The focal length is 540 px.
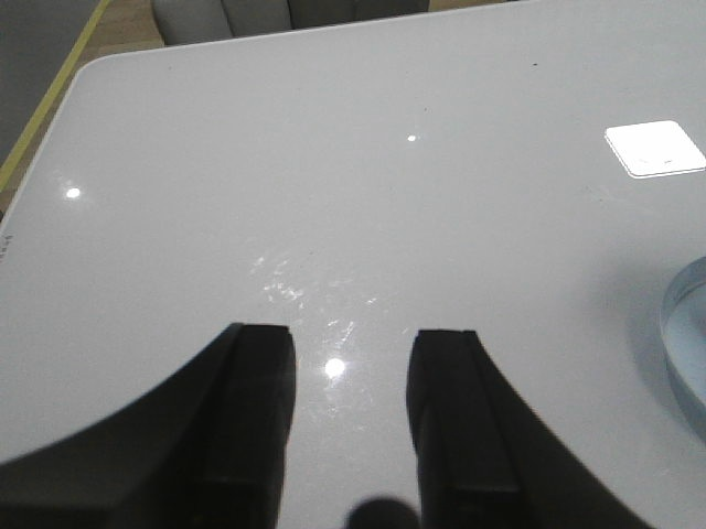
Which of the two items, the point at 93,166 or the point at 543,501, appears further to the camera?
the point at 93,166

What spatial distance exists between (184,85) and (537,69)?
18.05 inches

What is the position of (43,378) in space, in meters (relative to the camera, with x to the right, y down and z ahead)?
(-0.252, 0.113, 0.442)

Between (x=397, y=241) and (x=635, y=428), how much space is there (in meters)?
0.237

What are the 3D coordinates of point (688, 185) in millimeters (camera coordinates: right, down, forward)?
(314, -51, 511)

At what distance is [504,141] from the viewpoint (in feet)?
1.918

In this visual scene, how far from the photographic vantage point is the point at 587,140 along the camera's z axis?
0.570 m

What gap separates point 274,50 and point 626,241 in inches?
21.13

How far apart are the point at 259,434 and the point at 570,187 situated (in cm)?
50.4

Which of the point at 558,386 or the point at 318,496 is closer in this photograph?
the point at 318,496

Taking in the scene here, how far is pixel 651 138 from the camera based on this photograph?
563mm

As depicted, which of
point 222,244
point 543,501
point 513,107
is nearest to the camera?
point 543,501

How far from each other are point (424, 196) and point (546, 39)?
0.338 m

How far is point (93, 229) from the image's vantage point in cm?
55.7

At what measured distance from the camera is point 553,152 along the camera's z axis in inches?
22.21

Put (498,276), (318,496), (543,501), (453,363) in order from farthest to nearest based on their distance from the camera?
(498,276) → (318,496) → (453,363) → (543,501)

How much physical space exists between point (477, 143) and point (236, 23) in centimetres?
62.0

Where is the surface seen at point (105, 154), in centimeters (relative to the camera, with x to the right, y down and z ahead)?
(-29.4, -10.1, 64.5)

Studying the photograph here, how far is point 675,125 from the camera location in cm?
57.2

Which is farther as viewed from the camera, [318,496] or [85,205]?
[85,205]

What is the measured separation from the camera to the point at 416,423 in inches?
4.00

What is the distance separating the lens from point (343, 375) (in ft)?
1.360

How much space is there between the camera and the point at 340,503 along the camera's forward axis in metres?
0.353
